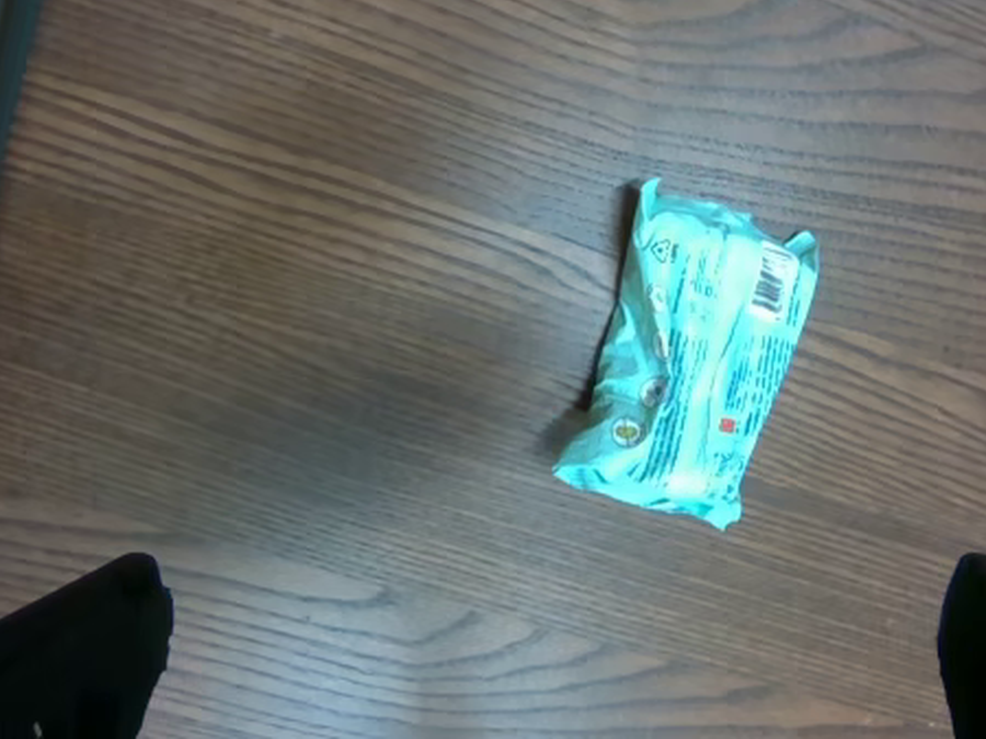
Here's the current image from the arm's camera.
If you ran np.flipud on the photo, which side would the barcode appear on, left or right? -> right
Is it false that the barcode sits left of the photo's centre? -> yes
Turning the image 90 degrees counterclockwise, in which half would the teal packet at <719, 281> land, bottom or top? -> top
